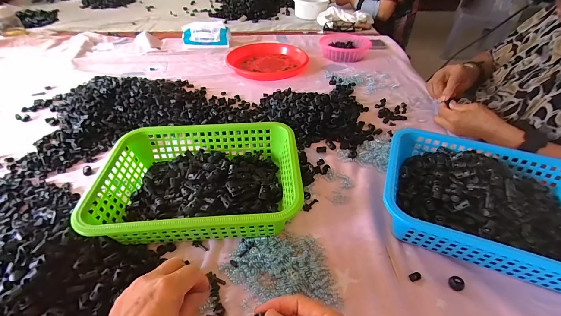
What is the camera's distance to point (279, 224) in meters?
0.388

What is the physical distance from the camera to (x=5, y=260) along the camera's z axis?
0.333 meters

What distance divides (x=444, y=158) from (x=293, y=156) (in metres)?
0.250

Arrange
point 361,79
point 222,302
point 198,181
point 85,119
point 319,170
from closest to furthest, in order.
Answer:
point 222,302, point 198,181, point 319,170, point 85,119, point 361,79

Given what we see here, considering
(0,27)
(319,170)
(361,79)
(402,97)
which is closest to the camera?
(319,170)

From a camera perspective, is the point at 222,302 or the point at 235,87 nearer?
the point at 222,302

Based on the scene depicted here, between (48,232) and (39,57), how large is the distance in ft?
2.927

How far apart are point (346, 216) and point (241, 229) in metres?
0.170

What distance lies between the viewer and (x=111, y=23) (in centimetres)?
122.2

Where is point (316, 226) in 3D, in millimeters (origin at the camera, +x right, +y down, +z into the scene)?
(56, 108, 431)

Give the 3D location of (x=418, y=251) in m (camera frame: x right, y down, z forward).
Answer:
(0.198, 0.135, 0.394)

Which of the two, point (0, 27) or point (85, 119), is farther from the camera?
point (0, 27)

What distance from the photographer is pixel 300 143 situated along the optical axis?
22.88 inches

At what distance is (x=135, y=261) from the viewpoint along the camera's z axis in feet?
1.182

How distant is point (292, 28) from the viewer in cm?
115.5

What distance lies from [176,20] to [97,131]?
89.0 centimetres

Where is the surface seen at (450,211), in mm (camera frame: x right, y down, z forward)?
(246, 78, 399)

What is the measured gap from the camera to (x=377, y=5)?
1.294 m

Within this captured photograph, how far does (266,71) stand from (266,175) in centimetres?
47.1

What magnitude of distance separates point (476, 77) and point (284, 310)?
2.444ft

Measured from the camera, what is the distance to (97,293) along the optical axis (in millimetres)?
324

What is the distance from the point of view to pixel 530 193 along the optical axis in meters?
0.415
